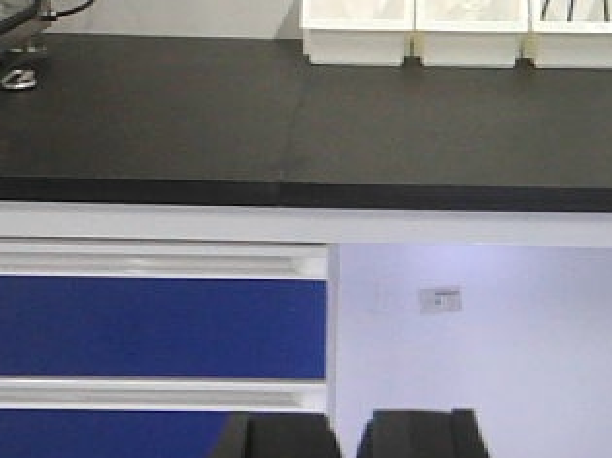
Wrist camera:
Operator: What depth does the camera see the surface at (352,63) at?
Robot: 1.328 meters
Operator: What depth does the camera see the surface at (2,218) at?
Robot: 0.888 meters
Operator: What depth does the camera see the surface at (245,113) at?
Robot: 1.073 meters
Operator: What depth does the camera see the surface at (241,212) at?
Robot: 0.866 meters
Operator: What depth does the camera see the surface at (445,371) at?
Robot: 1.315 meters
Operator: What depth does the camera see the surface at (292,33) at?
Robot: 1.523 meters
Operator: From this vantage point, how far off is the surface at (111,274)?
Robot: 0.912 meters
